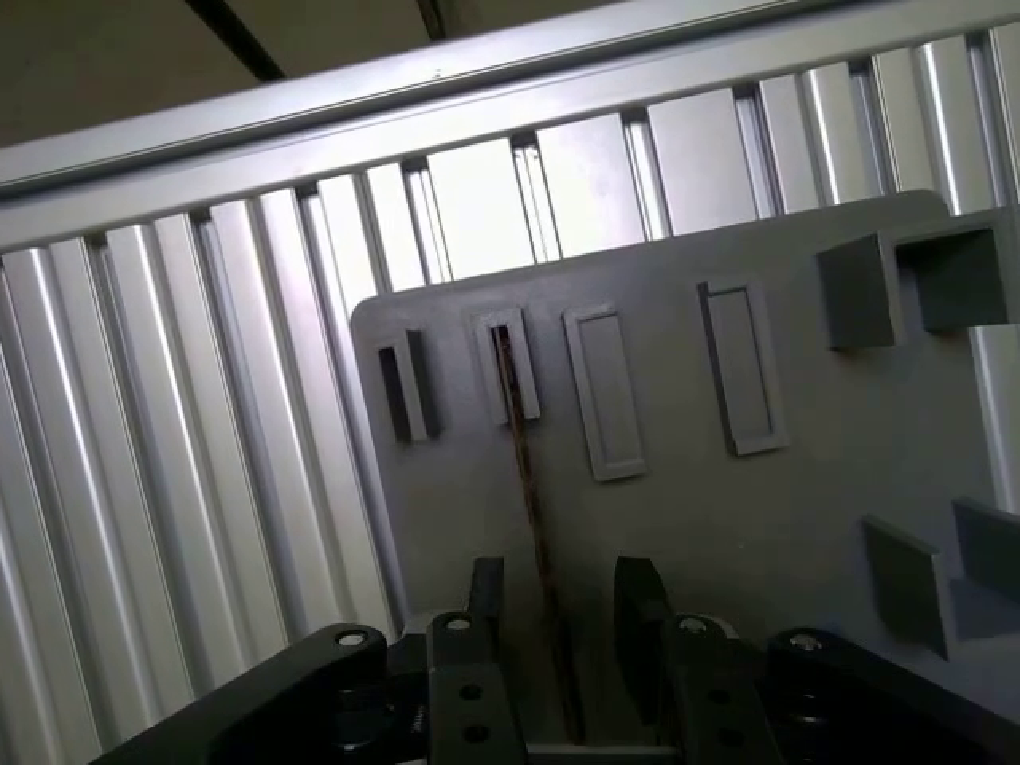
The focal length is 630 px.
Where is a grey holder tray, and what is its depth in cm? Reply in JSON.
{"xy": [706, 439], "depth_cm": 21.4}
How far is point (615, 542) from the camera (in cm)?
21.8
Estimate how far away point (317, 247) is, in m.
0.23
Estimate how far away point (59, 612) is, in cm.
23.4
